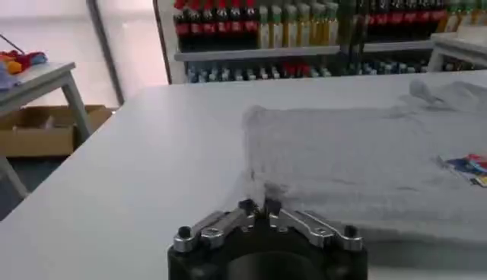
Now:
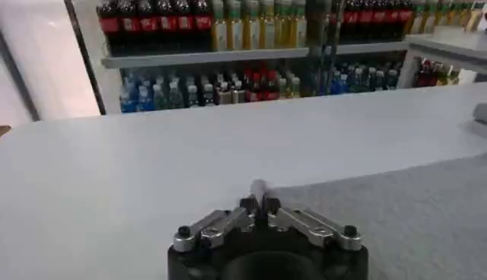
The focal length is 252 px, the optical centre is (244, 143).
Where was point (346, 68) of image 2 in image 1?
[377, 65]
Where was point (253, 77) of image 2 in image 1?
[290, 71]
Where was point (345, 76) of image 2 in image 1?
[375, 71]
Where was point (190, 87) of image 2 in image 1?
[238, 77]
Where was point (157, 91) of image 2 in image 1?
[212, 79]
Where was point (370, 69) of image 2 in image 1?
[400, 65]
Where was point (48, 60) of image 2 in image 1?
[133, 56]
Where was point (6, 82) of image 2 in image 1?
[104, 72]
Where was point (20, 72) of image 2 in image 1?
[114, 65]
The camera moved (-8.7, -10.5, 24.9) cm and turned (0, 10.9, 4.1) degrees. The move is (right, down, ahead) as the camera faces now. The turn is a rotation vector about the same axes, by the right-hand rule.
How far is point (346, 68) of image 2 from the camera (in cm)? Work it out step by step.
In image 1: (377, 65)
Lens distortion: small
Corrected for the turn = (377, 65) rotated by (0, -10.9, -4.1) degrees = (315, 64)
Disparity in x = 315 - 346 = -31 px
Pixels from centre = 315 - 244 = 71 px
Depth = (focal length · move right - pixels from centre · move ahead) / disparity = (252 · (-8.7) - 71 · 24.9) / (-31) = (-2192.4 - 1767.9) / (-31) = -3960.3 / (-31) = 127.8 cm
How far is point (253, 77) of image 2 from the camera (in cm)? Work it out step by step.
In image 1: (290, 71)
Lens distortion: small
Corrected for the turn = (290, 71) rotated by (0, -10.9, -4.1) degrees = (236, 71)
Disparity in x = 236 - 253 = -17 px
Pixels from centre = 236 - 244 = -8 px
Depth = (focal length · move right - pixels from centre · move ahead) / disparity = (252 · (-8.7) - (-8) · 24.9) / (-17) = (-2192.4 - (-199.2)) / (-17) = -1993.2 / (-17) = 117.2 cm
